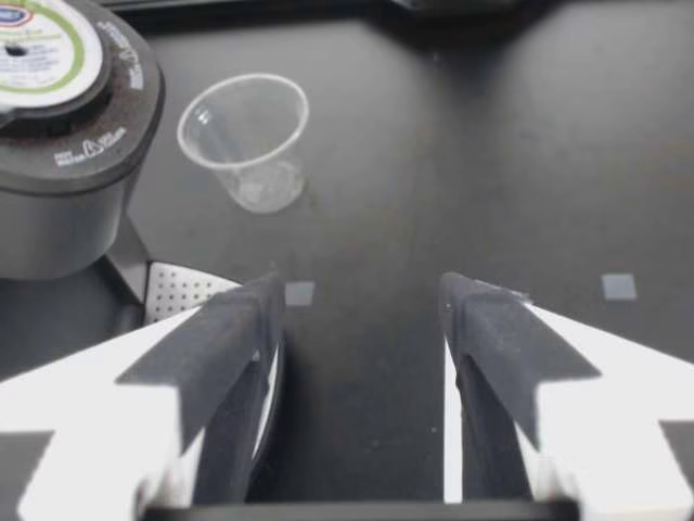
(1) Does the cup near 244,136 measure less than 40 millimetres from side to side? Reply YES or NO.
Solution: NO.
